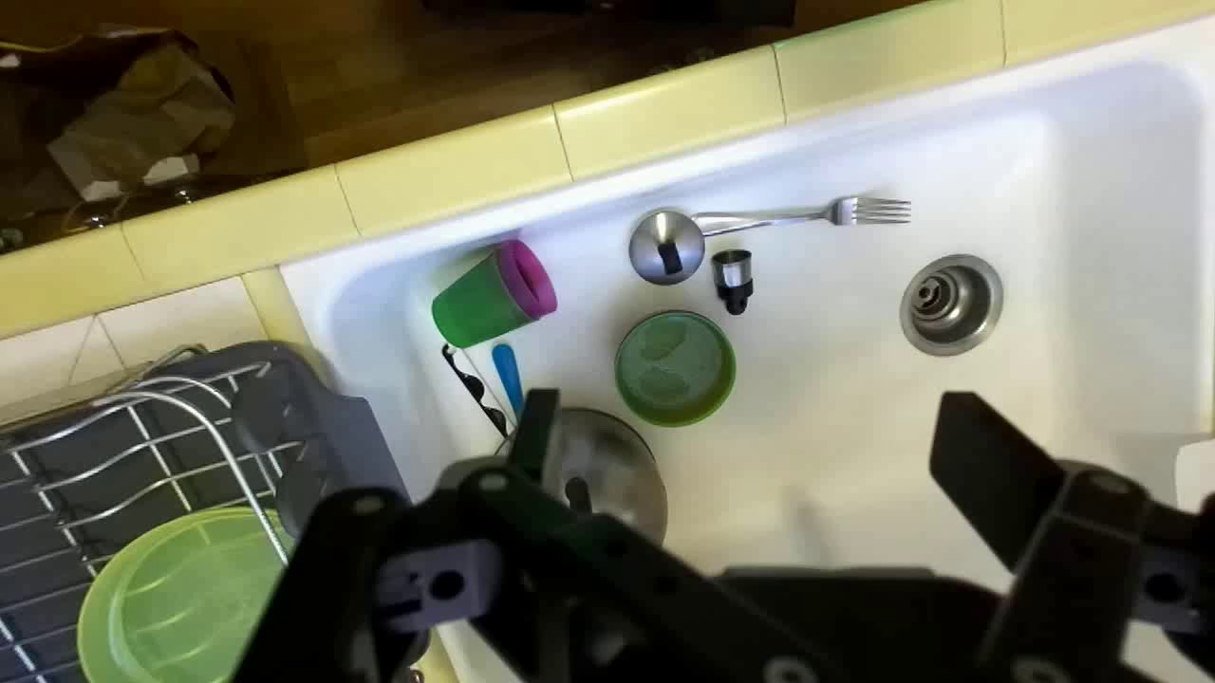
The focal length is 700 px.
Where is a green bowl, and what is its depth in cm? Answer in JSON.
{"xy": [674, 369], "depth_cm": 69.3}
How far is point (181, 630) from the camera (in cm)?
48.8
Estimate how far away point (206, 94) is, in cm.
95.8
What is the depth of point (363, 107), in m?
1.25
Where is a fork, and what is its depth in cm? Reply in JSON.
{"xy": [854, 211], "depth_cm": 66.6}
